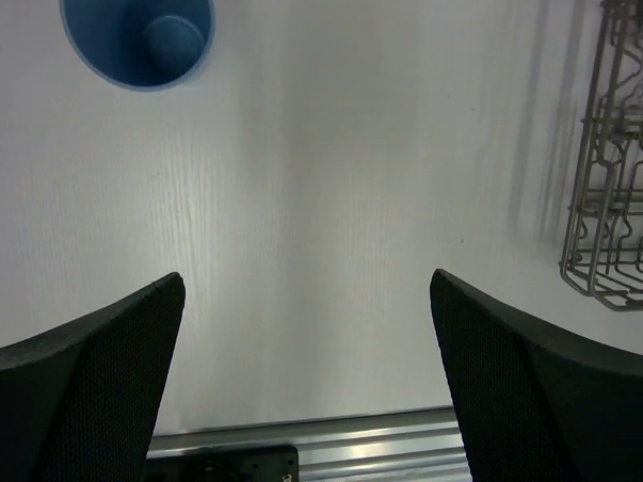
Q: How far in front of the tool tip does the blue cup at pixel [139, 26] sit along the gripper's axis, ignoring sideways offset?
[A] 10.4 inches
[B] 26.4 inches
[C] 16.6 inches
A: A
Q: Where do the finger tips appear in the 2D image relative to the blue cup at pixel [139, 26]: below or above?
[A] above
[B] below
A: B
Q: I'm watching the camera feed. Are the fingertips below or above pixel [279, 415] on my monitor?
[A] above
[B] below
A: A
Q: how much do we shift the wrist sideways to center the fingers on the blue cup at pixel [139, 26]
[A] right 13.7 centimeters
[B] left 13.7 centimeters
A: B
